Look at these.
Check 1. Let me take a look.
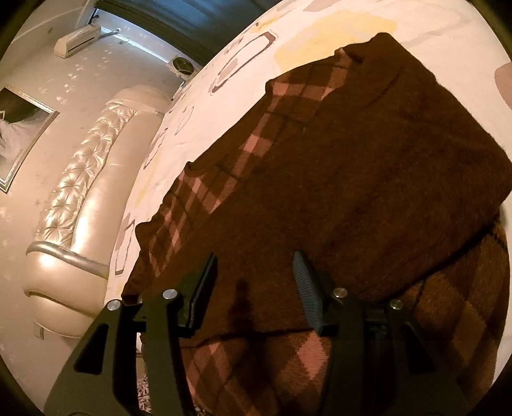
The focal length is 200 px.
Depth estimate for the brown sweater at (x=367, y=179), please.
About 93 mm from the camera.
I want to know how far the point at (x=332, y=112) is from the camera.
Estimated at 131 mm.
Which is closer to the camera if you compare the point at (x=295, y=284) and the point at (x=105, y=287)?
The point at (x=295, y=284), it seems.
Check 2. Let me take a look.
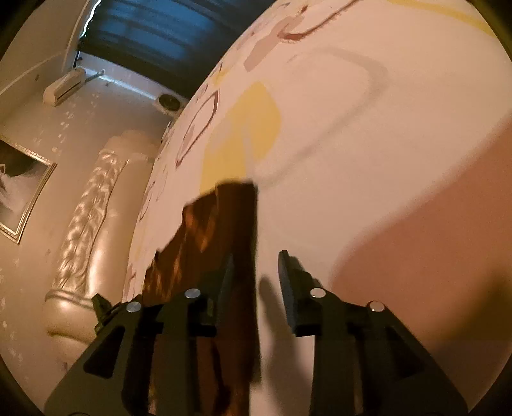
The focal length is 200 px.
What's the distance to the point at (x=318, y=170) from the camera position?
Roughly 111 mm from the viewpoint.
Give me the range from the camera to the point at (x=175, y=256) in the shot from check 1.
224 mm or so.
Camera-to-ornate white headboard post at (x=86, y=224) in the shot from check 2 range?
985 mm or so.
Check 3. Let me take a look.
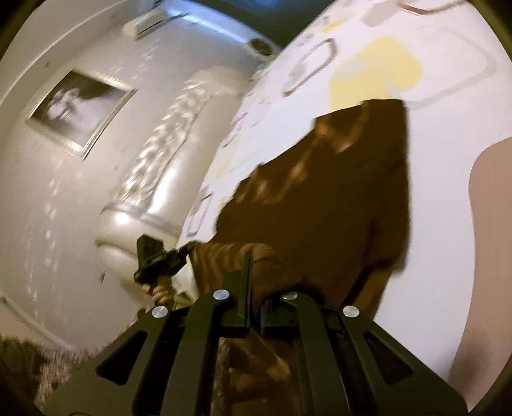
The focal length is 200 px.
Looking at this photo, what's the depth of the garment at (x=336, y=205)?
About 167 mm from the camera.
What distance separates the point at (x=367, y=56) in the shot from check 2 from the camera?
Looks like 97 mm.
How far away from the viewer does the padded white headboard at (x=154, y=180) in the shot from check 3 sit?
Roughly 1153 mm.
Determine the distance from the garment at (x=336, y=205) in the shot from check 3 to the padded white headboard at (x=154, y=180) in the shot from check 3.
1242 mm or so.
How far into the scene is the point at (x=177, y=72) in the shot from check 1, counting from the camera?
Close to 1911 mm.
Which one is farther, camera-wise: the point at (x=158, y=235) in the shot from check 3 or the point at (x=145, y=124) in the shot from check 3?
Farther: the point at (x=145, y=124) in the shot from check 3
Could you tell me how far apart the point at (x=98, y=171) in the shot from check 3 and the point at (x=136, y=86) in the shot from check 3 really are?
I get 923 mm.
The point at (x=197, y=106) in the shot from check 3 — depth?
The camera is 1414 mm from the point at (x=197, y=106) in the shot from check 3.
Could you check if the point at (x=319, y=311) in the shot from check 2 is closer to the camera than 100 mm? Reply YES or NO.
YES
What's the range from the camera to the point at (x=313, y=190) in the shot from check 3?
The depth is 208 mm.
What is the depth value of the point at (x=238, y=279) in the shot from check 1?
Roughly 134 mm from the viewpoint.
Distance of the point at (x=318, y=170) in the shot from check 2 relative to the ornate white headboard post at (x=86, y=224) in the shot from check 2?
About 1497 mm apart.
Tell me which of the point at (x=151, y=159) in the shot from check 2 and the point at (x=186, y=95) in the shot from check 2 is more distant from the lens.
I think the point at (x=186, y=95) in the shot from check 2.
